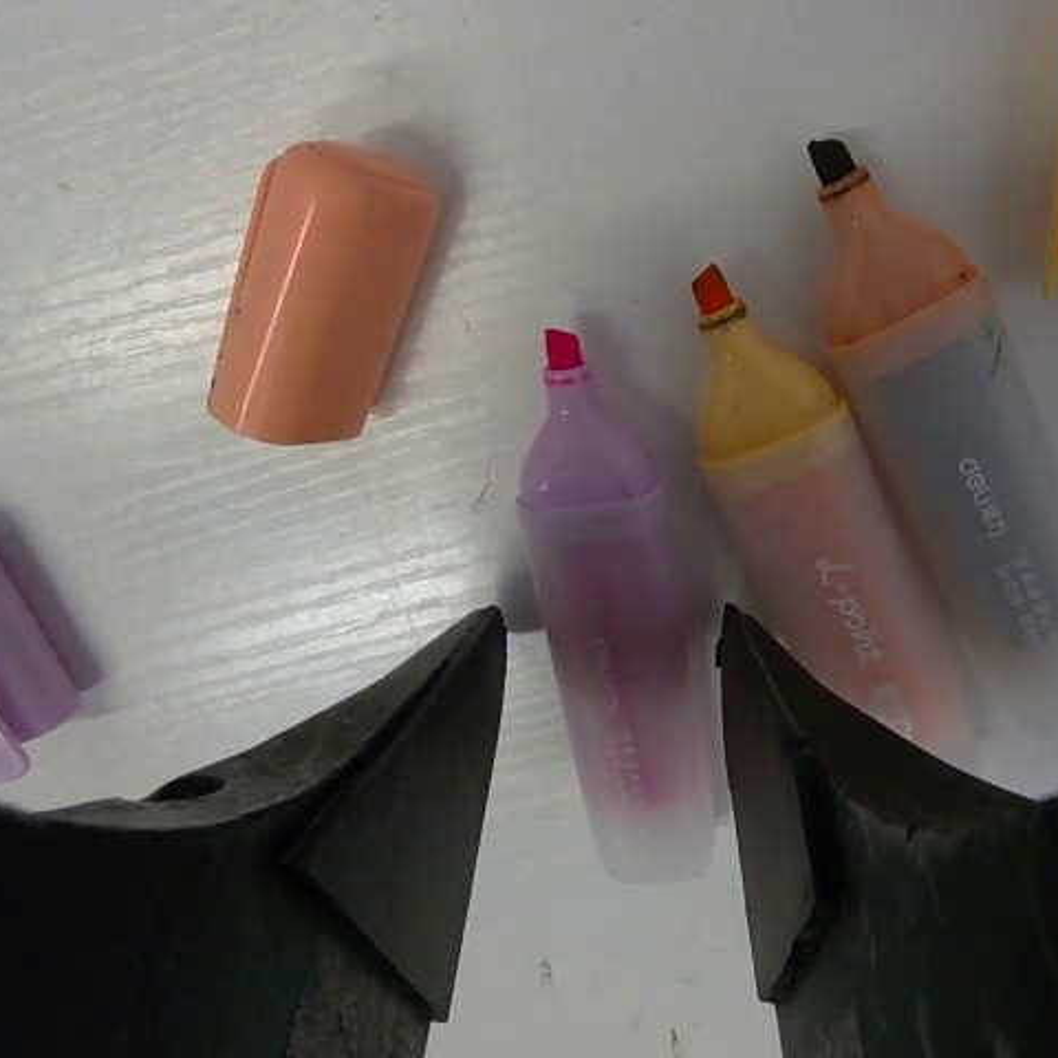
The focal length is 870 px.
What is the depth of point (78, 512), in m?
0.148
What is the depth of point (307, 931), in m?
0.066
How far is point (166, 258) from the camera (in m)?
0.130
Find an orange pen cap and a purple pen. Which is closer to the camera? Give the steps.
Orange pen cap: pixel (344, 221), depth ≈ 10.9 cm
Purple pen: pixel (618, 629), depth ≈ 13.7 cm
Compare the depths: 10.9 < 13.7
Closer: orange pen cap
